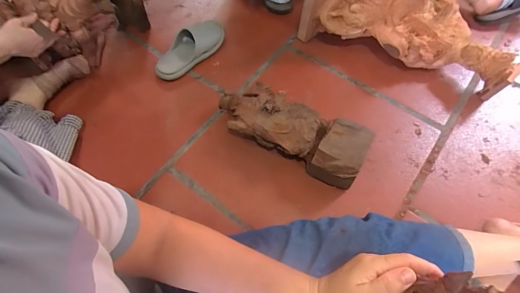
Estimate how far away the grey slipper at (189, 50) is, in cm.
91.2
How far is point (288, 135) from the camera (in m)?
0.70
